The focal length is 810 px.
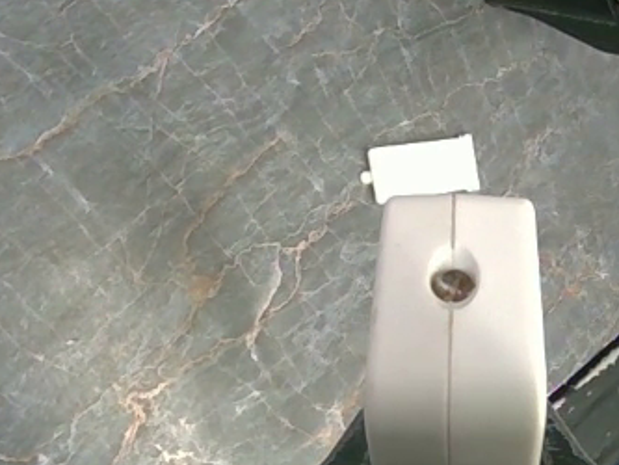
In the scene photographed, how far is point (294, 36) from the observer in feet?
1.098

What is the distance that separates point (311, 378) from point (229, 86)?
117 mm

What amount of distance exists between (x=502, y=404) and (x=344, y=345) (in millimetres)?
250

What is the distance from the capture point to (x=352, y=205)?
343 mm

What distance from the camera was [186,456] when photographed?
299 millimetres

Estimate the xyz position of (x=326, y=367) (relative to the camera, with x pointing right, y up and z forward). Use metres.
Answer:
(0.008, -0.055, 0.331)

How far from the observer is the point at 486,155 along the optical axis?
1.268 feet

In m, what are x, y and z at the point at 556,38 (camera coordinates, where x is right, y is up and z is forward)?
(0.131, 0.103, 0.418)

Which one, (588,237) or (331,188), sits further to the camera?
(588,237)

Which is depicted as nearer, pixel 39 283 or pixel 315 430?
pixel 39 283

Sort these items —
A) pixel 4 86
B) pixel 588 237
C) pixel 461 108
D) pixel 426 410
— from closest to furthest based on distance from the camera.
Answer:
1. pixel 426 410
2. pixel 4 86
3. pixel 461 108
4. pixel 588 237

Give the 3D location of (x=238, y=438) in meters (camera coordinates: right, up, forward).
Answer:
(-0.026, -0.078, 0.310)

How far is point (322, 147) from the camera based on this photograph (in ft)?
1.109

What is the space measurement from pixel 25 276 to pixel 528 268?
0.705 ft

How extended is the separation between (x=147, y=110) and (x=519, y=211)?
22.0 centimetres

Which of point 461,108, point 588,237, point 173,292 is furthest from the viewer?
point 588,237

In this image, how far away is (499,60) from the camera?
39.4 cm

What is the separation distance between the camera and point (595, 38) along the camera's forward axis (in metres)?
0.350

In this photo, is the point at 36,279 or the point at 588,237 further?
the point at 588,237

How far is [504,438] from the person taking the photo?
90 millimetres

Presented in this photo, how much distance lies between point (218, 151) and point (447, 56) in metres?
0.126

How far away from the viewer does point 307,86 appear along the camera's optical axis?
0.337 metres

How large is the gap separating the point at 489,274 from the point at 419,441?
0.022 metres
